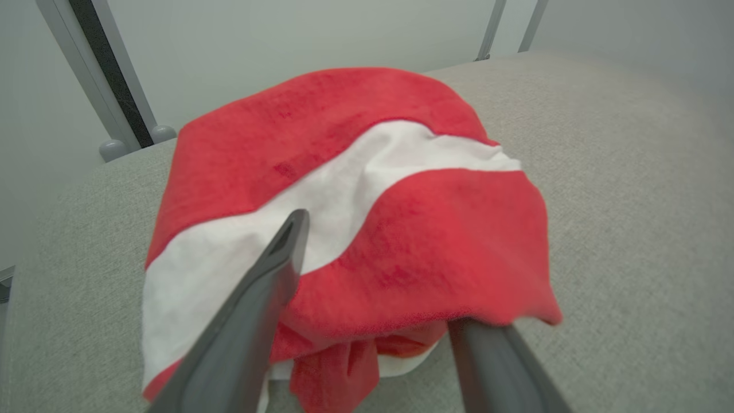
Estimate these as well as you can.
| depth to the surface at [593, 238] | 0.19 metres. |
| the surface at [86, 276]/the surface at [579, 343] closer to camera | The surface at [579, 343]. |
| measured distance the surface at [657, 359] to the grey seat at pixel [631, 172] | 0.18 metres. |
